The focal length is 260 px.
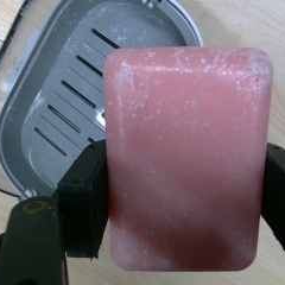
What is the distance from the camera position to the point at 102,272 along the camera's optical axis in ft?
0.701

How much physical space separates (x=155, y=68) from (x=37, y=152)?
109 millimetres

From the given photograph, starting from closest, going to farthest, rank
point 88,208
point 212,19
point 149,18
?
point 88,208 → point 149,18 → point 212,19

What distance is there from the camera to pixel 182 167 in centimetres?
7.7

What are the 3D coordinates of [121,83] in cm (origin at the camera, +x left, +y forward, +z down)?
(0.6, 7.4, -1.7)

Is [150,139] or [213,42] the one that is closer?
[150,139]

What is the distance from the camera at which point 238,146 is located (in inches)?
2.93

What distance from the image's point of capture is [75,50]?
142mm

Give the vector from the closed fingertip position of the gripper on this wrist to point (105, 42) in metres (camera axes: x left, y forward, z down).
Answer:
(0.036, 0.026, -0.059)

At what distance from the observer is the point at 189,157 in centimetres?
7.6

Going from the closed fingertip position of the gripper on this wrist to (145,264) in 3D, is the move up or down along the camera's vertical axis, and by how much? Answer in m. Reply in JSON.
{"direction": "down", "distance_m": 0.034}

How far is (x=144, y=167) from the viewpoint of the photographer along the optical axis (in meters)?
0.079

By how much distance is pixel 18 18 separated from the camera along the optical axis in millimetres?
167

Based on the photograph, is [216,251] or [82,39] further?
[82,39]

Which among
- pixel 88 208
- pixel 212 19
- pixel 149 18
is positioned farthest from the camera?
pixel 212 19

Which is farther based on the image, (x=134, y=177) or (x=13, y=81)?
(x=13, y=81)

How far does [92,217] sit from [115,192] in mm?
14

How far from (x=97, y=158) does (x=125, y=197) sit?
1.5 cm

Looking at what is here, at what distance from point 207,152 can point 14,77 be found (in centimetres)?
11.6

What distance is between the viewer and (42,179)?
15.5cm

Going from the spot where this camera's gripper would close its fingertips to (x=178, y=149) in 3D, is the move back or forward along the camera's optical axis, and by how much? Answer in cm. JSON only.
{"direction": "back", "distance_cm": 3.5}

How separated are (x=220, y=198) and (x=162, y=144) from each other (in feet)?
0.082

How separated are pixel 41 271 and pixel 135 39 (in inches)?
4.53

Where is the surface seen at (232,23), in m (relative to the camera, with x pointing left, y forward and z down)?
(-0.056, 0.158, -0.075)

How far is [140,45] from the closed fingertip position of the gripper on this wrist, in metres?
0.063

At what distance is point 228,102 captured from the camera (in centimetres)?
7.2

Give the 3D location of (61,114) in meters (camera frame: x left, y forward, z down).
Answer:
(0.046, 0.149, -0.016)
